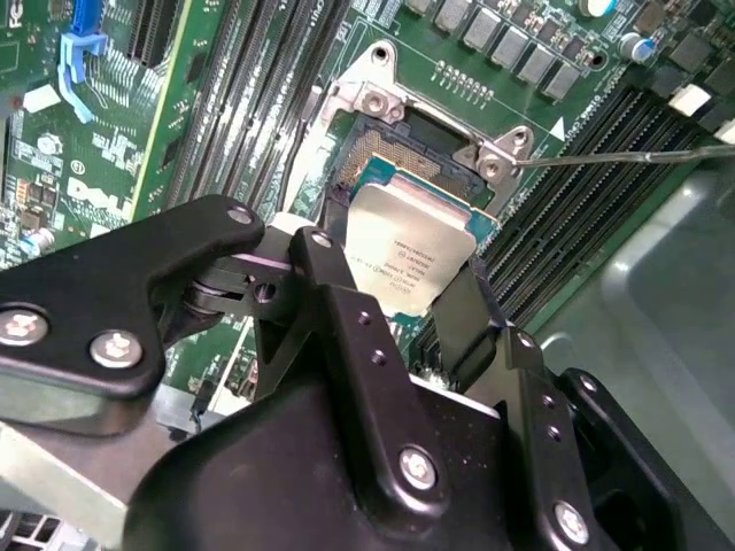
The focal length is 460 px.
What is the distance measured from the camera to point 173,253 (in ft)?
0.274

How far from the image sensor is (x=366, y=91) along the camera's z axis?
14.8 cm

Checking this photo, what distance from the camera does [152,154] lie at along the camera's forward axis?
134mm

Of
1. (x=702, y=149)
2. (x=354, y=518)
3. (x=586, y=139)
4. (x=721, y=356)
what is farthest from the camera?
(x=586, y=139)

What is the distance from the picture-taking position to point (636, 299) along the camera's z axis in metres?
0.172

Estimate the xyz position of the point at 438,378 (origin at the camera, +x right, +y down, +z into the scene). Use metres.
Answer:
(0.032, 0.048, 0.206)

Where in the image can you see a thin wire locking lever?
(620, 155)

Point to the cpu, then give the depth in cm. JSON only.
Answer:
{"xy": [412, 247], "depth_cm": 14.7}

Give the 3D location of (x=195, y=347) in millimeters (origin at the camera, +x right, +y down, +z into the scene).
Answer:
(-83, 36, 221)

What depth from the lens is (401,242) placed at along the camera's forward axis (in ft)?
0.479

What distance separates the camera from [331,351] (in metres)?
0.079

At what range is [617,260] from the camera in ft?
0.604

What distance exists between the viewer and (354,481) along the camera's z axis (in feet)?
0.204

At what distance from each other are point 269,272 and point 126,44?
0.335ft

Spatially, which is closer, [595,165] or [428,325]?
[595,165]

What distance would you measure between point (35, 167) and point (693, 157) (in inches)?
8.38

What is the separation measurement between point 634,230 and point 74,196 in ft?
0.731

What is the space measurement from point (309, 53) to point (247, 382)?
0.151 meters

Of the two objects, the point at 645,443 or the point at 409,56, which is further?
the point at 409,56
